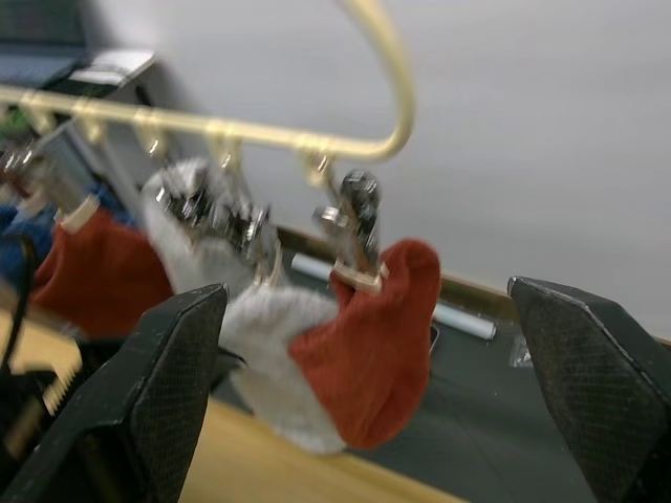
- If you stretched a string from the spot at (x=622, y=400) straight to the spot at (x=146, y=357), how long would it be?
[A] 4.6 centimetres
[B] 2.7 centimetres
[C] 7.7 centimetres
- C
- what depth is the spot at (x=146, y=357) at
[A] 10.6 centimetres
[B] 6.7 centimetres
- B
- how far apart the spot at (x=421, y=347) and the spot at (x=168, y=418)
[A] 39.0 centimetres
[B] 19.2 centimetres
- B
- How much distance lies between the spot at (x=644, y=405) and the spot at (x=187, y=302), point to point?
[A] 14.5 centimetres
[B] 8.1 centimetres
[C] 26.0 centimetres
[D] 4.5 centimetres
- B
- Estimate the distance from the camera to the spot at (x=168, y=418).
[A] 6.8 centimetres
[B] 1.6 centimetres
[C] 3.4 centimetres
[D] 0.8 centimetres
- A
